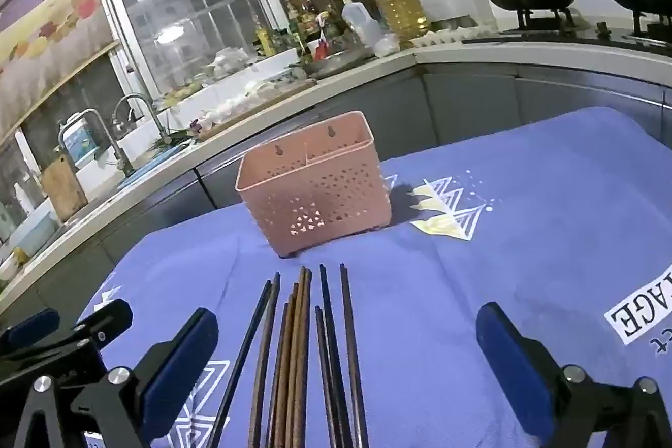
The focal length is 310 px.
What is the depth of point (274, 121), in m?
0.81
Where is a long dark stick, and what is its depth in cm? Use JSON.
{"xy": [224, 404], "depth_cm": 23.2}
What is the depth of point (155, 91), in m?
1.16
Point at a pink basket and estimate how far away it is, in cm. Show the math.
Location: (312, 186)
Endpoints: (246, 206), (379, 164)
Size in pixels = sqrt((379 - 246)^2 + (206 - 164)^2) = 139 px
Real size: about 15.7 cm
Distance = focal length * real size / size in pixels = 310 * 15.7 / 139 = 35.0 cm
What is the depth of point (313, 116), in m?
0.85
